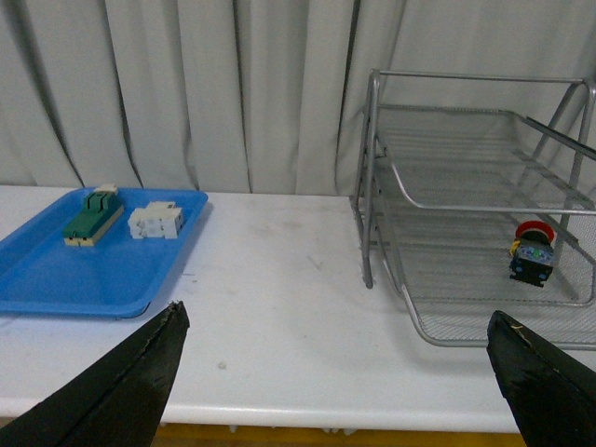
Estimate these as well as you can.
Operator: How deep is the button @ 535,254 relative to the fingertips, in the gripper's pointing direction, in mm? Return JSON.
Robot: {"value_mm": 245}
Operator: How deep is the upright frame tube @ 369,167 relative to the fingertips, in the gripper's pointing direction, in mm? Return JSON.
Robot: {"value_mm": 405}
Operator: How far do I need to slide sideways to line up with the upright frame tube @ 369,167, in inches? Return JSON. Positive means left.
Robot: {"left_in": -3.5}
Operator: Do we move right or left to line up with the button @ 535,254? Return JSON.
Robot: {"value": "right"}
